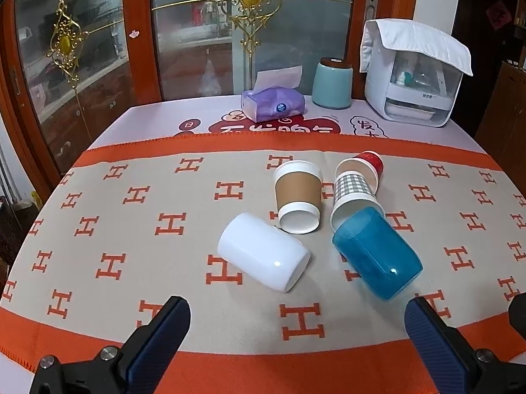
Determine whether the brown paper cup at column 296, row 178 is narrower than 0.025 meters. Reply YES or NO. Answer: NO
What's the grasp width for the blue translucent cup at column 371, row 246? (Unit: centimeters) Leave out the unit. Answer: 6.7
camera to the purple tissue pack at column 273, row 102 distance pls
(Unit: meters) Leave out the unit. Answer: 0.560
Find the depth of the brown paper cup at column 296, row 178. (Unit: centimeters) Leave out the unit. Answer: 34.4
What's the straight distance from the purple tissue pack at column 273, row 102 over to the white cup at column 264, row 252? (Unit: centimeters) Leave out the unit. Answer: 43.1
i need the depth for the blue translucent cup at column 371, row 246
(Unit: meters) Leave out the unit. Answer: 0.285
